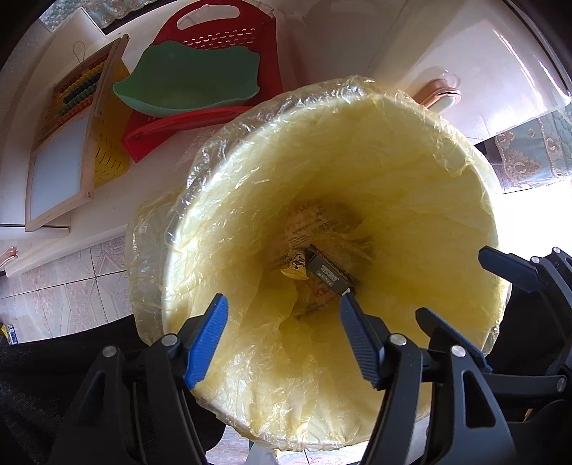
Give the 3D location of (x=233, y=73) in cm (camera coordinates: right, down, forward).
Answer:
(-6.9, -23.8, 24.3)

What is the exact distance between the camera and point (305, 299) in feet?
1.049

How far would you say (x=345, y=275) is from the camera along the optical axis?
1.131ft

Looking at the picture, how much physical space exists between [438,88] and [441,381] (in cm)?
17.2

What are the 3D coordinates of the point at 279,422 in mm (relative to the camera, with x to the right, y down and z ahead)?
(-2, 128, 116)

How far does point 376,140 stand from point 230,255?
140mm

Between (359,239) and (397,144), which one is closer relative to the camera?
(397,144)

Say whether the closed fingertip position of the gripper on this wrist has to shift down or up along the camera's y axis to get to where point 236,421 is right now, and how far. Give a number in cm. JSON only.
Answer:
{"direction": "down", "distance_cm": 7.7}

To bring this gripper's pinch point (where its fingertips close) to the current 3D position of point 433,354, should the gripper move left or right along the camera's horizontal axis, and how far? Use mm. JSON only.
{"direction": "right", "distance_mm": 63}

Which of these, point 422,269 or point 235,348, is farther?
point 422,269

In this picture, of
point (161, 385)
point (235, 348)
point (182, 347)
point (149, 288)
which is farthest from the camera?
point (235, 348)

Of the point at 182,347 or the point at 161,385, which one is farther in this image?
the point at 182,347

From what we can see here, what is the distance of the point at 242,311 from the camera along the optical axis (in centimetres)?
18.2

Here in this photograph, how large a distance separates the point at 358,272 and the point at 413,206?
0.181 m

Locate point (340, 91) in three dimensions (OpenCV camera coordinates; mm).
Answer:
(32, -81, 97)

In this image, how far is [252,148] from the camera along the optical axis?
0.337 feet

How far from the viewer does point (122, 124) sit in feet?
0.745

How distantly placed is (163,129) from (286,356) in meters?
0.260

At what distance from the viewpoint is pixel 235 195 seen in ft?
0.412

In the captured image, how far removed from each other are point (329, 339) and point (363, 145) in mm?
213

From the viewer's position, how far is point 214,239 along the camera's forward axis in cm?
13.5

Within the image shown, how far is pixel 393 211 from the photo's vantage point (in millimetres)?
216

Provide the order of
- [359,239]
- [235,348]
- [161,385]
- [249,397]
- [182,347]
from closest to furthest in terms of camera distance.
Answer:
[161,385]
[182,347]
[249,397]
[235,348]
[359,239]

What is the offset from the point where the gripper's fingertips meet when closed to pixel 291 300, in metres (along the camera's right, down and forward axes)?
(0.012, 0.041, 0.139)

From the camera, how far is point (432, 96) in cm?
10.5

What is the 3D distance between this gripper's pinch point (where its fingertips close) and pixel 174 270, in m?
0.064

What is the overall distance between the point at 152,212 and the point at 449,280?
9.43 inches
